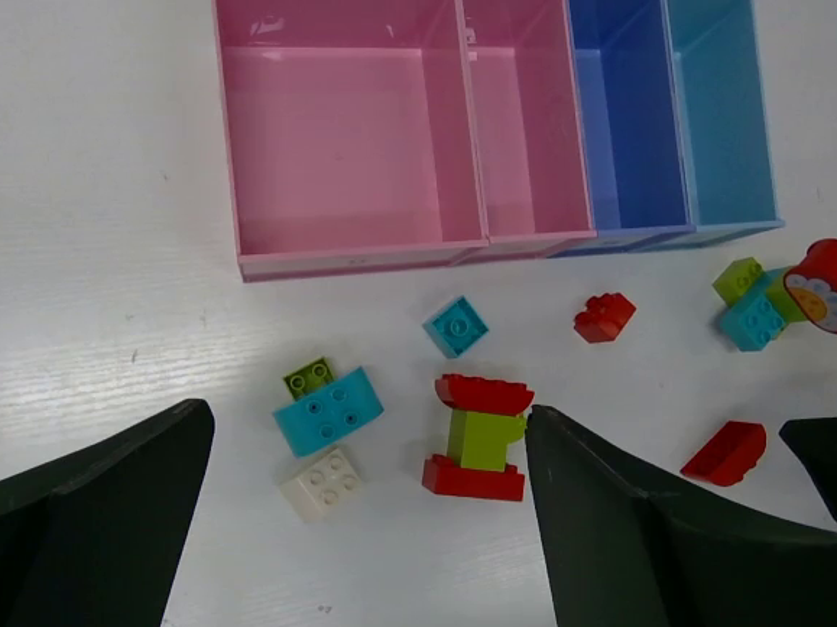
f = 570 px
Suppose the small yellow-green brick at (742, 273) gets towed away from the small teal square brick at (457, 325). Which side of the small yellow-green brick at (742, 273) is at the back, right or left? Left.
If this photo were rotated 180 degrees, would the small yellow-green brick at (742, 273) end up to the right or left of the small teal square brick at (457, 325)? Left.
